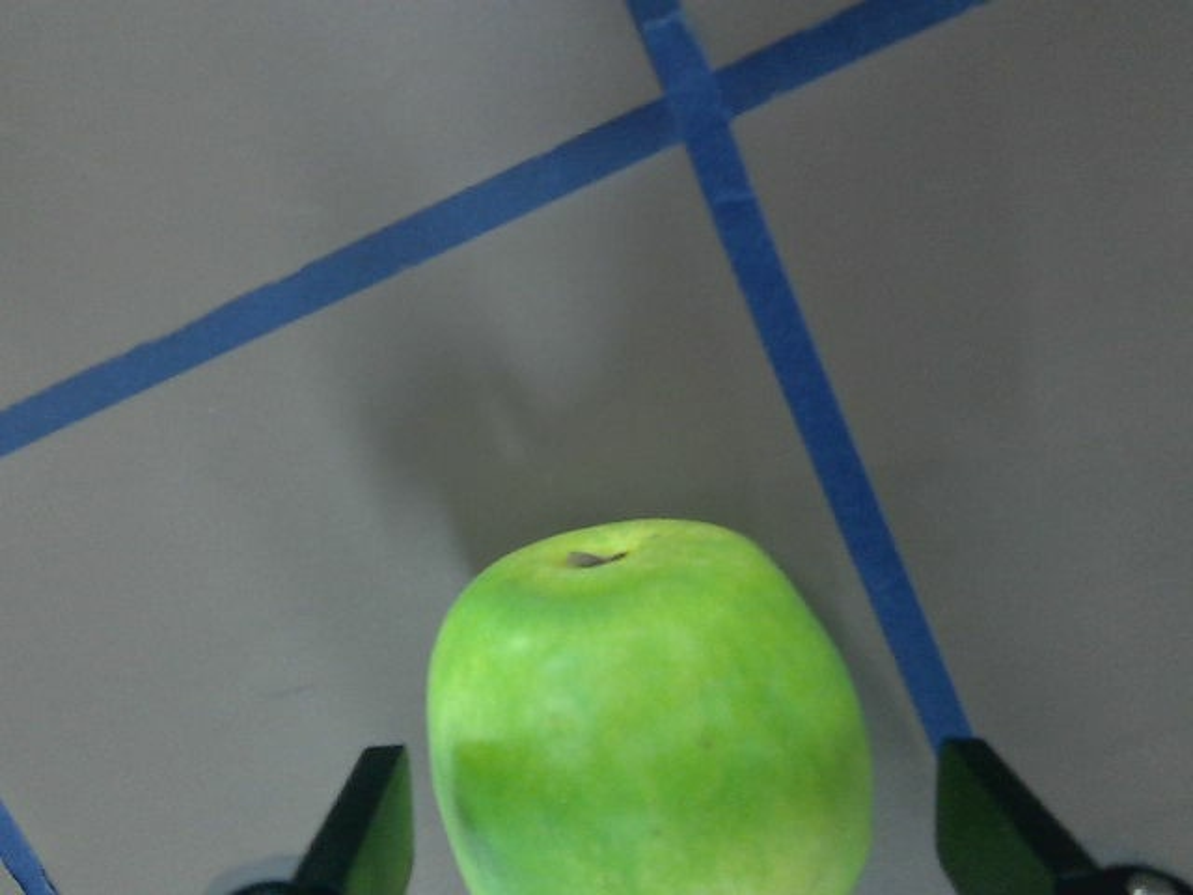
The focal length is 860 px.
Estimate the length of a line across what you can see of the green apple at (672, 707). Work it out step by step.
Real size ≈ 8.3 cm
Edges: (427, 707), (858, 707)
Size in the image = 858 - 427 = 431 px
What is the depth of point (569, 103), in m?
0.177
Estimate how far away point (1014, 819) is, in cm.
11.7
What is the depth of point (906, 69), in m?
0.172
